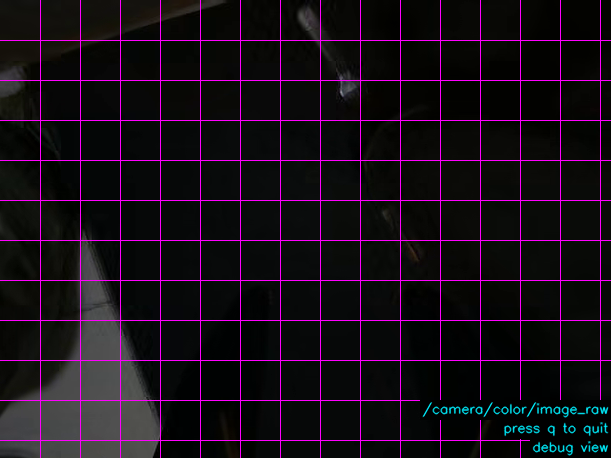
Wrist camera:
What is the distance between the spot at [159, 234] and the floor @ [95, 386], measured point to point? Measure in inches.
13.9 in.
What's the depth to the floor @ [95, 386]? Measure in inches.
29.9 in.
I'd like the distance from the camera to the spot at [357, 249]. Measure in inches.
25.7 in.
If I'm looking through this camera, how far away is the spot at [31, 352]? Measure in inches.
24.3 in.
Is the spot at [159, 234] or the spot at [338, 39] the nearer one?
The spot at [338, 39].
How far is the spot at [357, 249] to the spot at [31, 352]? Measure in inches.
21.5 in.
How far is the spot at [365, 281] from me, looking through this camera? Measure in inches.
26.1 in.
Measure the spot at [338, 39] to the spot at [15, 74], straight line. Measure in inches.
20.2 in.
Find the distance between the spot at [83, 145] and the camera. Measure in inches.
25.3 in.
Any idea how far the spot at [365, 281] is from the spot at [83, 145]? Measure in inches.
20.4 in.
